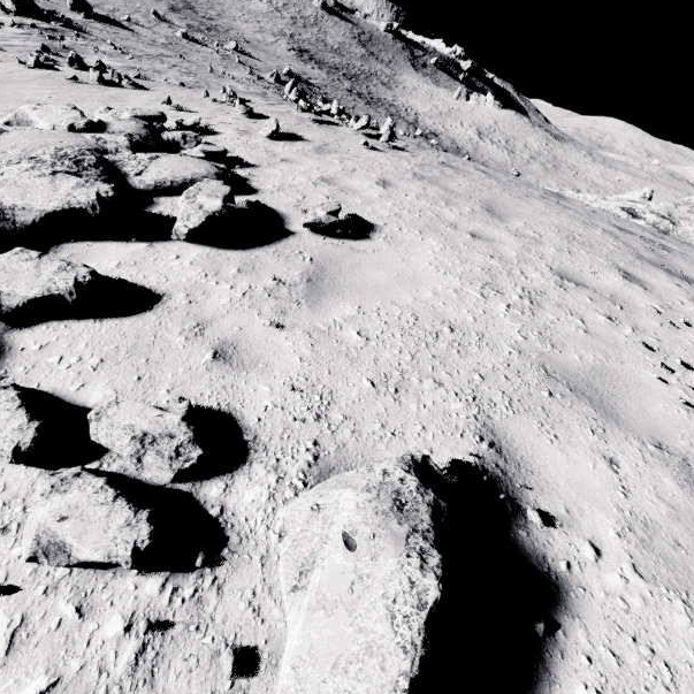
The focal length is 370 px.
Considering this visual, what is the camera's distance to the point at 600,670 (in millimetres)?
1574

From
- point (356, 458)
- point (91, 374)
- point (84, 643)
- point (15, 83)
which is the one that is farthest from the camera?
point (15, 83)

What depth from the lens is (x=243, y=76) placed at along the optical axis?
111 feet

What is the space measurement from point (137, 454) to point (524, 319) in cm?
350

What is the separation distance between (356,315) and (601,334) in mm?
2463

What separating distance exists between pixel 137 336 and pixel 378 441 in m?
2.07

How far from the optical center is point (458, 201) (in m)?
6.52

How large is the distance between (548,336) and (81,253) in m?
4.77

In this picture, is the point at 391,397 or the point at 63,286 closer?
the point at 391,397

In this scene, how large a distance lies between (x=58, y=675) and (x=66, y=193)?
4230 millimetres

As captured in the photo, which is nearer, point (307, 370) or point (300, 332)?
point (307, 370)

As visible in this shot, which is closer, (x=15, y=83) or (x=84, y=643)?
(x=84, y=643)

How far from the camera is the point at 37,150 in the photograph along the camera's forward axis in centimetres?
523

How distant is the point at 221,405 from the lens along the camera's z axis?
2.47m

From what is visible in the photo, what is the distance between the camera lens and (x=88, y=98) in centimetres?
983

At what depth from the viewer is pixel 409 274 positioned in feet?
13.7

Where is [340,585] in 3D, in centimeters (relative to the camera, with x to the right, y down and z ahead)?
(-3, 93, 144)

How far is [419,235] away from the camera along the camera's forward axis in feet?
16.8

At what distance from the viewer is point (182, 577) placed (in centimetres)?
174

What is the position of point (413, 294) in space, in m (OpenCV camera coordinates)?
(0.70, -0.56, 3.86)

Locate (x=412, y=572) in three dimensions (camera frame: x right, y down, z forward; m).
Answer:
(0.26, 0.89, 1.45)

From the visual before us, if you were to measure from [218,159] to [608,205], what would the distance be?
9.85m

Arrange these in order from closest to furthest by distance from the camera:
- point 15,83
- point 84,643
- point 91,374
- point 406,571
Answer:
point 406,571 → point 84,643 → point 91,374 → point 15,83
